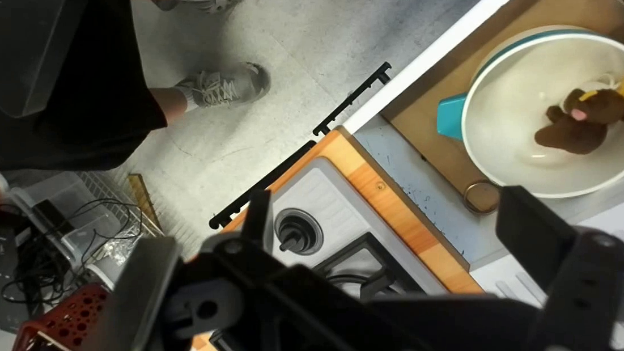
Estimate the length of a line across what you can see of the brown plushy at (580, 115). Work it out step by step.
Actual size: about 4.4 cm
Opposite edges: (567, 97), (601, 144)
Size in the image = sqrt((601 - 567)^2 + (144 - 97)^2) = 58 px
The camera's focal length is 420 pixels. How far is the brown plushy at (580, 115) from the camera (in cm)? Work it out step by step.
Distance = focal length * actual size / size in the image = 420 * 4.4 / 58 = 31.9 cm
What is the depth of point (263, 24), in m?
0.996
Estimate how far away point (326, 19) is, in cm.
92.7
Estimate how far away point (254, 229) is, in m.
0.125
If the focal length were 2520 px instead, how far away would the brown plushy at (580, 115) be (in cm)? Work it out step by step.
Distance = focal length * actual size / size in the image = 2520 * 4.4 / 58 = 191.2 cm
